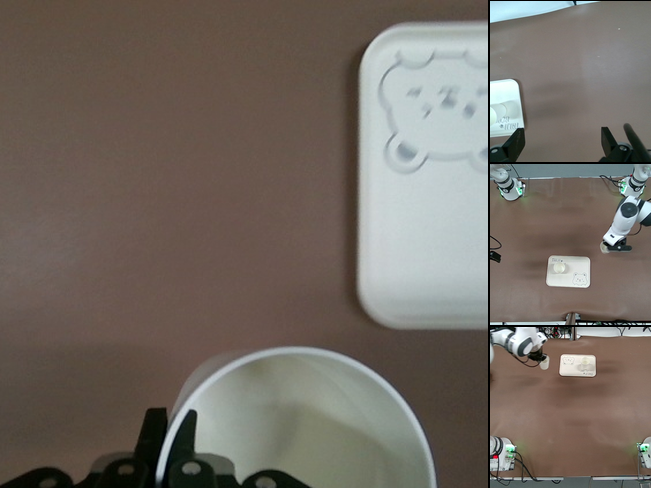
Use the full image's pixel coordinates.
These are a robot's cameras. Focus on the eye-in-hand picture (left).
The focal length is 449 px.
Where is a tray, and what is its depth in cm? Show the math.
Position in the image: (471, 254)
Opposite edges: (459, 23), (459, 329)
Size in the image = 329 - 23 = 306 px
Real size ≈ 22.5 cm
Depth = focal length · real size / size in the image = 449 · 22.5 / 306 = 33.0 cm
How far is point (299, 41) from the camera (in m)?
0.339
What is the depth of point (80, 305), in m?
0.349
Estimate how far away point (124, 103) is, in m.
0.345
